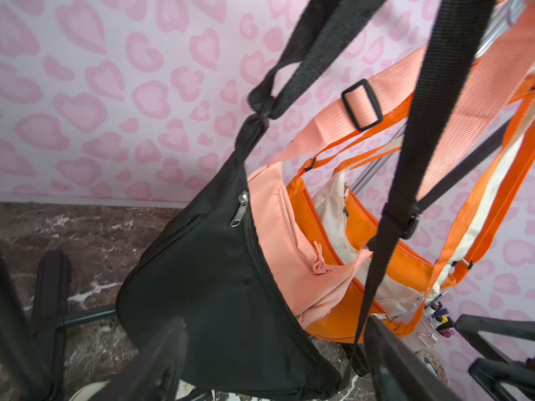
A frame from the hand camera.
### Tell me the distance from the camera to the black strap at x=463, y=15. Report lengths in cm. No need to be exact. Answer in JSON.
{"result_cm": 11}

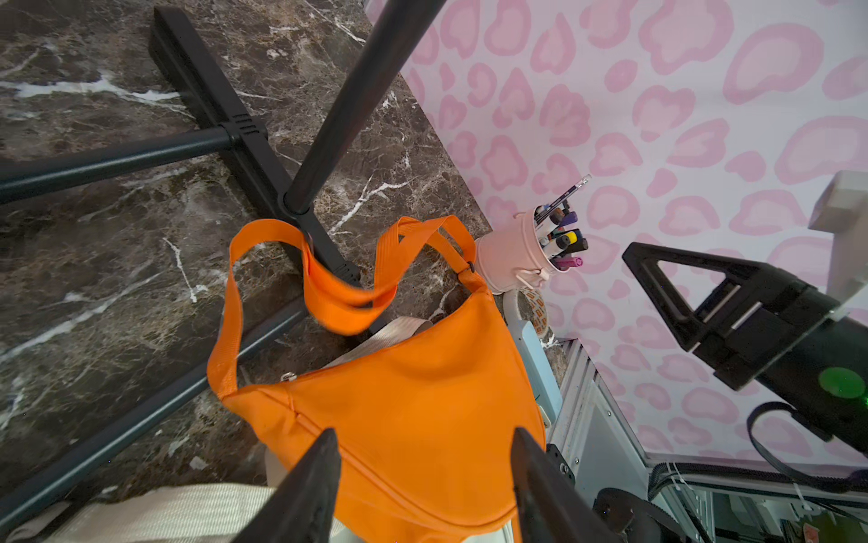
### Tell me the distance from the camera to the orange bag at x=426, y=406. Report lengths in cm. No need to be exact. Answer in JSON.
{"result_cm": 24}

